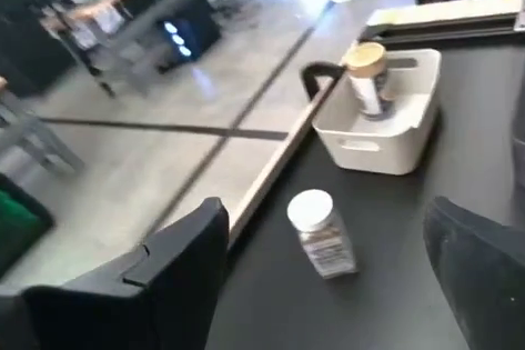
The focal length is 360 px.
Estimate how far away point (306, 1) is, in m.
3.679
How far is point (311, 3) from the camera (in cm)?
357.1
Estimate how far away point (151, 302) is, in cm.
5.8
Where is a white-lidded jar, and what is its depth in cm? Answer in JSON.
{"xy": [314, 217], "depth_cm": 40.3}
